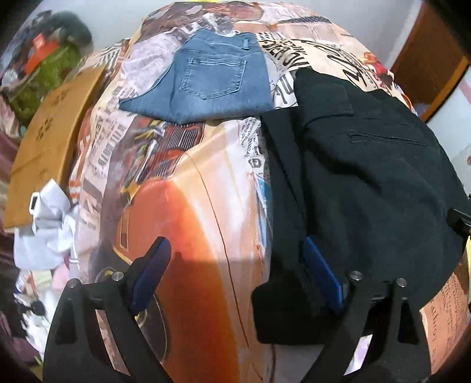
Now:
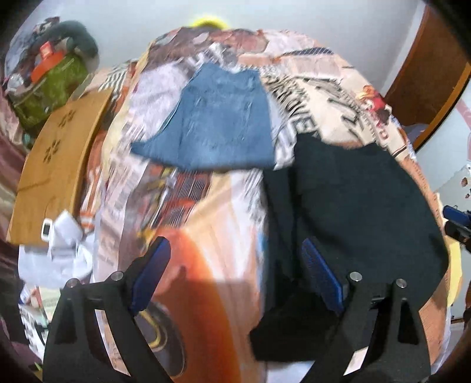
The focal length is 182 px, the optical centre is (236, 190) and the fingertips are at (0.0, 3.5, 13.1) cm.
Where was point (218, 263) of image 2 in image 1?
[210, 215]
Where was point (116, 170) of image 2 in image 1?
[102, 126]
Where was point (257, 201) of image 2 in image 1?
[255, 148]
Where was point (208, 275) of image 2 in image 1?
[198, 228]
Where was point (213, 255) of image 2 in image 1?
[204, 206]
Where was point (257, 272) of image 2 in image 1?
[258, 222]
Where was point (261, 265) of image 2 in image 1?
[263, 214]
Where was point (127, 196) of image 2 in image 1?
[112, 150]
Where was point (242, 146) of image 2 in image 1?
[237, 96]
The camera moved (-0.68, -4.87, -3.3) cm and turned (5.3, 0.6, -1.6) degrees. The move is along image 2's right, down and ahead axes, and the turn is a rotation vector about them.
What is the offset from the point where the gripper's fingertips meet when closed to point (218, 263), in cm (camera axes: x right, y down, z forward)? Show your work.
In image 1: (210, 215)
Lens distortion: too large to triangulate
Estimated depth ≈ 20.6 cm
Right of the camera ≈ -2.1 cm
Down from the camera ≈ 8.9 cm
Offset = (right, down, depth) - fingertips = (-2.1, 8.9, 20.6) - (0.0, 3.5, 13.1) = (-2.1, 5.4, 7.5) cm
Would the fingertips close on that exact spot? no
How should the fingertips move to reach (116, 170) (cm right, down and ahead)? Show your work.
In image 1: (102, 126)
Lens distortion: too large to triangulate
Estimated depth ≈ 24.2 cm
Right of the camera ≈ -19.2 cm
Down from the camera ≈ -3.2 cm
Offset = (right, down, depth) - fingertips = (-19.2, -3.2, 24.2) - (0.0, 3.5, 13.1) = (-19.2, -6.7, 11.1) cm
Would the fingertips close on that exact spot? no
